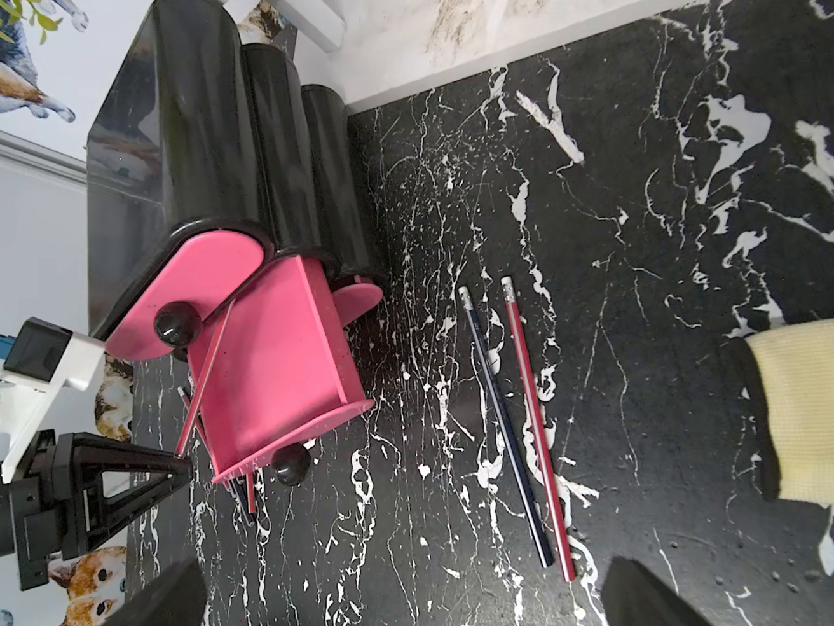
The distance separating the drawer at [276, 362] from the fingertips is 284 millimeters.
I need to move sideways to line up with the dark blue pencil at [505, 429], and the move is 68 millimeters right.
The approach depth from the fingertips to the dark blue pencil at [505, 429] is about 178 millimeters.
